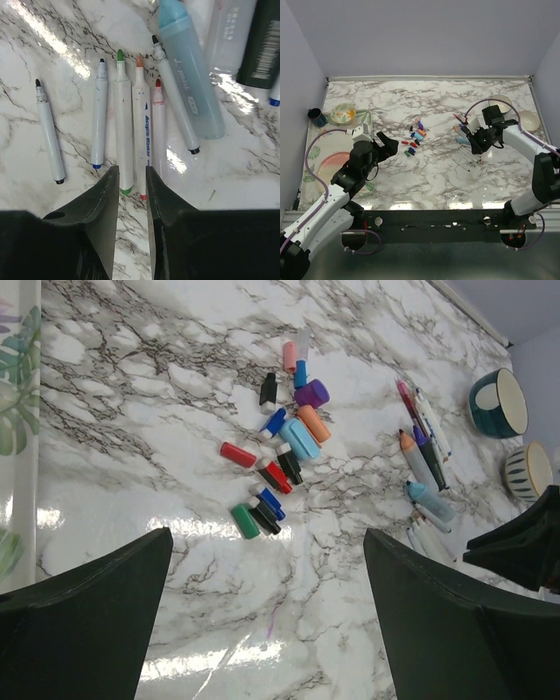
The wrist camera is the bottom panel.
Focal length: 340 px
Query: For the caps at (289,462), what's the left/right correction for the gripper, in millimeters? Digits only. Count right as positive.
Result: +14
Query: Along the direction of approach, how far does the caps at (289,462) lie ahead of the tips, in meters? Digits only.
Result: 0.150
